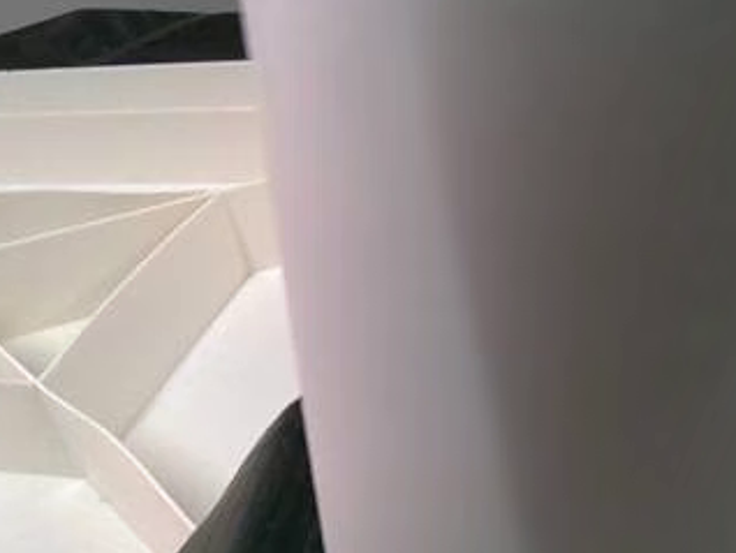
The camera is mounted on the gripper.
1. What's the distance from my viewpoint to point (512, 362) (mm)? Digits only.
52
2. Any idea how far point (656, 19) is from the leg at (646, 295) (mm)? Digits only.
14
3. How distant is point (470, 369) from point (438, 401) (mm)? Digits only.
3
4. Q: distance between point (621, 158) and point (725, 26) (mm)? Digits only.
8
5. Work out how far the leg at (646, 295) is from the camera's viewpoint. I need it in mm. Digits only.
48
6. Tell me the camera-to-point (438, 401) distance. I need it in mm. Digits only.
55
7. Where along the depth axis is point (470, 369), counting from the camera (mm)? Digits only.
53
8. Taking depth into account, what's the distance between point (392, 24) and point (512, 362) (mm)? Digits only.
19
